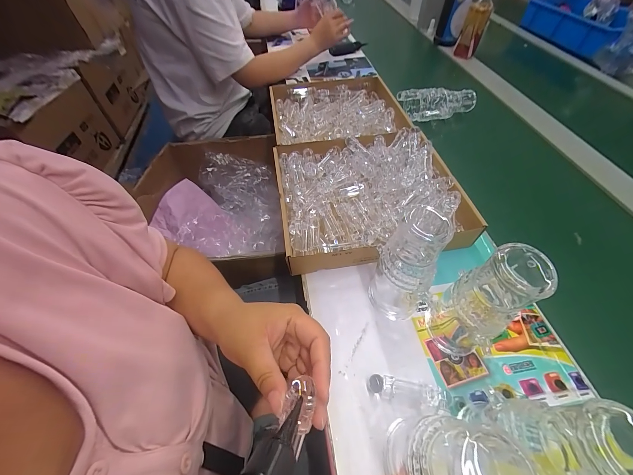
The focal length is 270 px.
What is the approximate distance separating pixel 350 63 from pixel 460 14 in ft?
1.40

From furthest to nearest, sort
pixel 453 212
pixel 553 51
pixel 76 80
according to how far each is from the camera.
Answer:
1. pixel 76 80
2. pixel 553 51
3. pixel 453 212

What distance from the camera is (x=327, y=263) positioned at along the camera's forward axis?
420 millimetres

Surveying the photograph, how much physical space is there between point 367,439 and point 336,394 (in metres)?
0.06

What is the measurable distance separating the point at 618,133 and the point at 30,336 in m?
1.56

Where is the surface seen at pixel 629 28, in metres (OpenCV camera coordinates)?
(0.928, -0.619, 0.790)

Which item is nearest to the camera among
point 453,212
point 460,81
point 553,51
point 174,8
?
point 453,212

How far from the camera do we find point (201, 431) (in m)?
0.27

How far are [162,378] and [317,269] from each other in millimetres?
256

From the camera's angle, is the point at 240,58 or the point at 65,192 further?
the point at 240,58

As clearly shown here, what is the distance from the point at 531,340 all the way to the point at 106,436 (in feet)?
1.57

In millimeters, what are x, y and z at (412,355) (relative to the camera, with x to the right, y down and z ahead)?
(129, 158, 359)

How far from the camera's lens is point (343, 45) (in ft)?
2.90

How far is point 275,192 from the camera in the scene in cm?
80.7

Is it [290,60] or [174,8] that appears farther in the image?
[290,60]

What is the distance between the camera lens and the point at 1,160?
19.3 centimetres

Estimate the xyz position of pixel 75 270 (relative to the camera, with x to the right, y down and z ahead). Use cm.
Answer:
(-18.5, 2.5, 20.5)

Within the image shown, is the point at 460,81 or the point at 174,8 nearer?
the point at 174,8

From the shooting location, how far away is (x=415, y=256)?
32.1cm

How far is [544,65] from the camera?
3.309 feet

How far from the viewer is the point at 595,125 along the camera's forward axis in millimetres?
967

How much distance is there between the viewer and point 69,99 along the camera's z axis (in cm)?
130.7

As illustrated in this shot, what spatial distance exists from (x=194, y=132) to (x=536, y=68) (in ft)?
4.33
